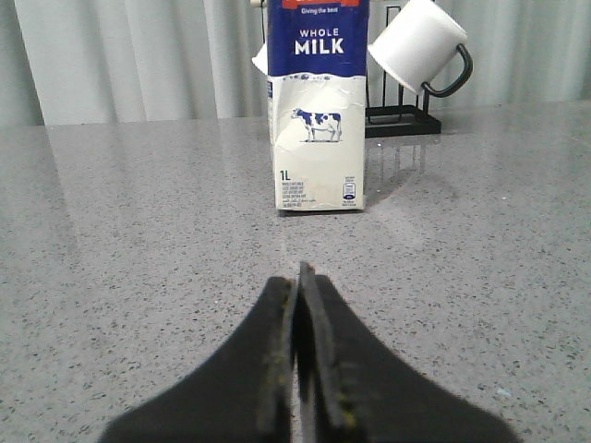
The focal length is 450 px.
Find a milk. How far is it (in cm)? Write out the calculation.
Pixel: (317, 43)
Edge pixels: (269, 105), (364, 105)
Size in pixels = 364 - 269 = 95 px
Actual size ≈ 7.3 cm
Distance = focal length * actual size / size in pixels = 450 * 7.3 / 95 = 34.6 cm
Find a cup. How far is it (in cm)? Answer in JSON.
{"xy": [419, 41], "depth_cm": 52.9}
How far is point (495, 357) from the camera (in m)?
0.22
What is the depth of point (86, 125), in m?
0.77
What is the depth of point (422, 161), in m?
0.51
